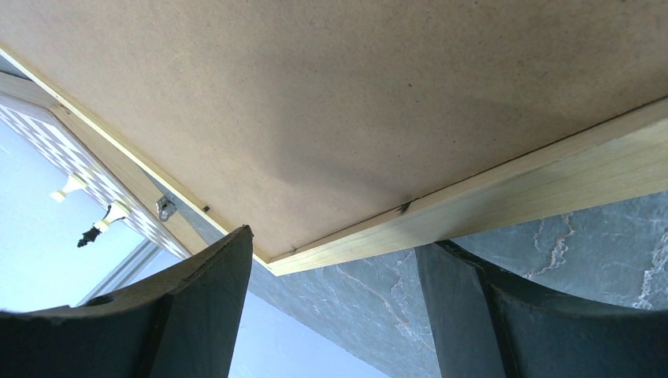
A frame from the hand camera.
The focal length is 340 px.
Estimate how far from the lens pixel (634, 251) is. Report lengths in centimeters. Digits only. 9.9
dist pixel (102, 287) to pixel (634, 251)? Report lengths in centimeters. Digits only. 80.7
If I'm looking through this camera, how far away is pixel (102, 287)? Report lengths in centimeters. Digits only. 66.3
